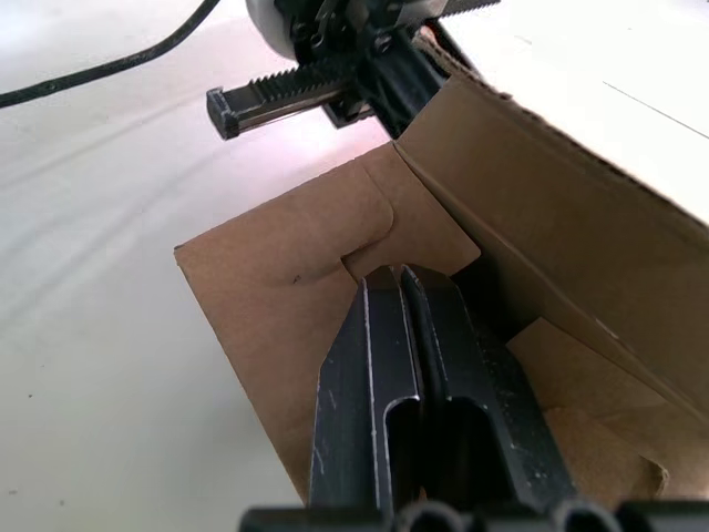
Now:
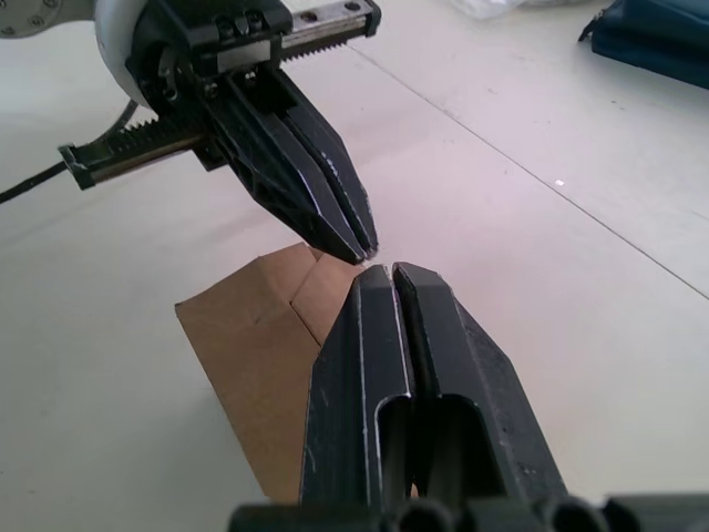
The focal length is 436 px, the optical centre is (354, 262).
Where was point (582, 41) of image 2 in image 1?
out of view
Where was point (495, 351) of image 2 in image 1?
on the gripper
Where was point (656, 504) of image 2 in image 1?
on the gripper
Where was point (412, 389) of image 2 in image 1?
on the gripper
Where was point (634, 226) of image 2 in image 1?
out of view
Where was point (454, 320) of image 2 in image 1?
on the gripper
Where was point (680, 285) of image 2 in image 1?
out of view
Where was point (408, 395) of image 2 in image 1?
on the gripper
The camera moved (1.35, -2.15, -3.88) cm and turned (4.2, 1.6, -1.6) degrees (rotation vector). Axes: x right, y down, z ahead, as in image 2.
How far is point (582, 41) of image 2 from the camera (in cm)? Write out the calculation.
In image 1: out of view, so can't triangulate
Depth by eye ≈ 42.8 cm
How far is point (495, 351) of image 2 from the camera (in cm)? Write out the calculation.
In image 1: it moves with the camera, so can't triangulate
Depth by eye ≈ 6.9 cm
